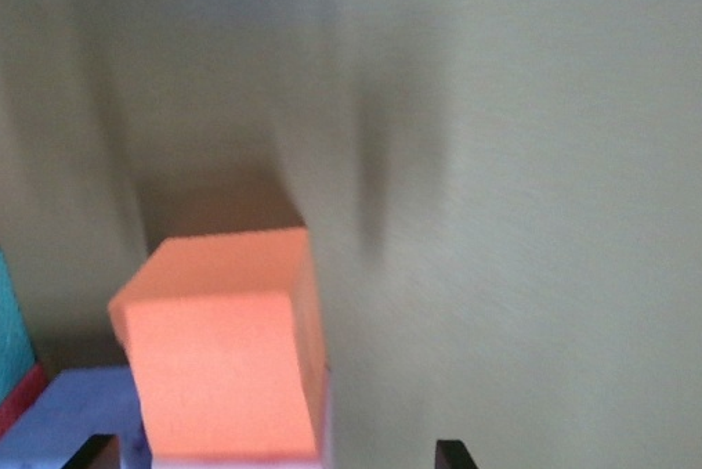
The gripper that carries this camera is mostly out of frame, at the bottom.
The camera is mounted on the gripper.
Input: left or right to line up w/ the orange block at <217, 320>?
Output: left
